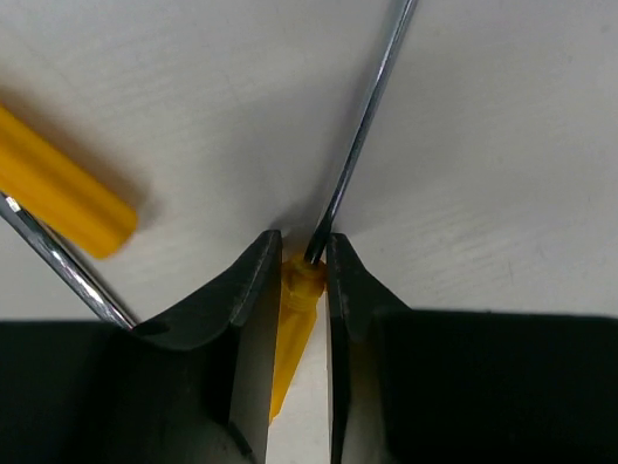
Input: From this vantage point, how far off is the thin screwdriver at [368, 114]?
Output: 0.130 m
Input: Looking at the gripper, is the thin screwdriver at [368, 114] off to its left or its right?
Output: Right
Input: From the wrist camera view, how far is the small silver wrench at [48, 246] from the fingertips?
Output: 0.078 m
